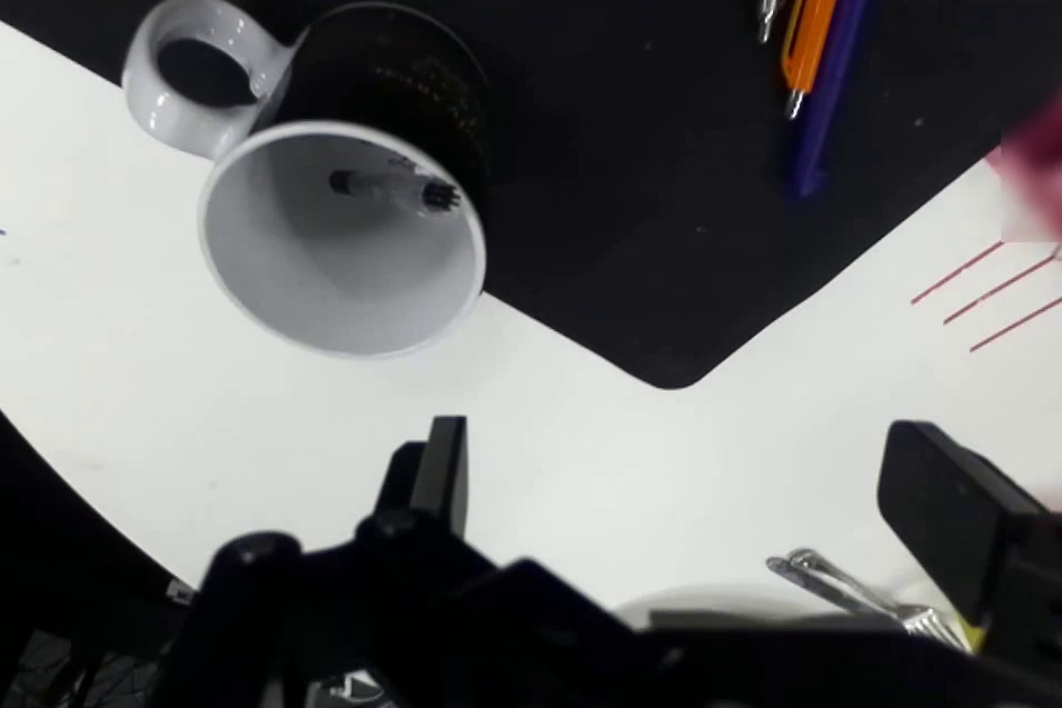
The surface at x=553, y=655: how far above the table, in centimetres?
approx. 25.5 cm
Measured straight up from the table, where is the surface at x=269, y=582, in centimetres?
approx. 24.1 cm
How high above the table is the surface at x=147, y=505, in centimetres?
approx. 0.0 cm
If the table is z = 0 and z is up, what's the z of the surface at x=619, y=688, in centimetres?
approx. 25.9 cm
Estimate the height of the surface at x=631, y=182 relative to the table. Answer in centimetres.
approx. 0.0 cm
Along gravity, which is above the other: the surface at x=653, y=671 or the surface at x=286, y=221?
the surface at x=653, y=671
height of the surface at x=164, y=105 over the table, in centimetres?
approx. 8.4 cm
